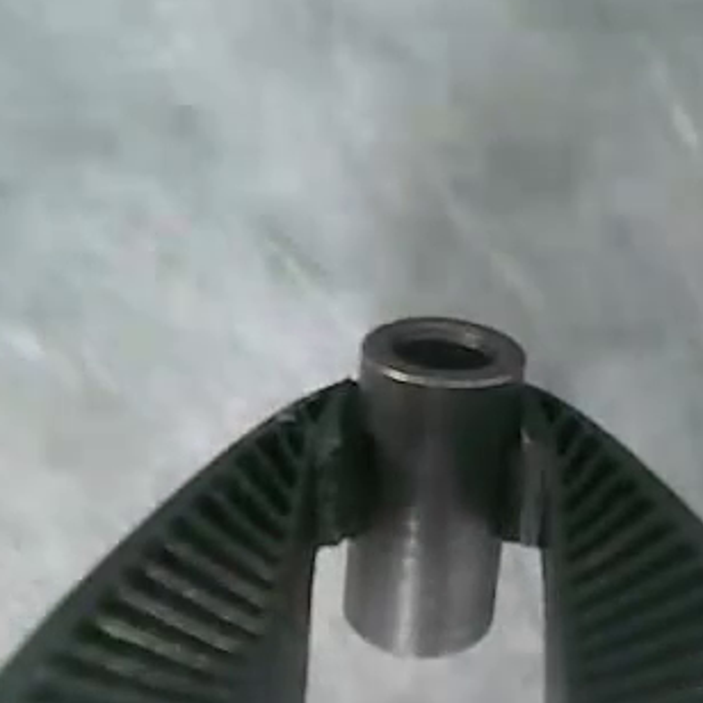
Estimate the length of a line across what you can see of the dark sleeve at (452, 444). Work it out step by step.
True size ≈ 3.9 cm
Endpoints: (438, 655), (461, 320)
Size in the image = √((461 − 438)² + (655 − 320)²) = 336 px
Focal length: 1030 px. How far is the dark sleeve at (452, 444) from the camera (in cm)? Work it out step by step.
Distance = focal length × true size ÷ size in the image = 1030 × 3.9 ÷ 336 = 12.0 cm
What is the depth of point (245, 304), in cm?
14.1
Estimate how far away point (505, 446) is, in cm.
11.8
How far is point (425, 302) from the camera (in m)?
0.140
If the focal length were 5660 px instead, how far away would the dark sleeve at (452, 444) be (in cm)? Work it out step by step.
Distance = focal length × true size ÷ size in the image = 5660 × 3.9 ÷ 336 = 65.7 cm
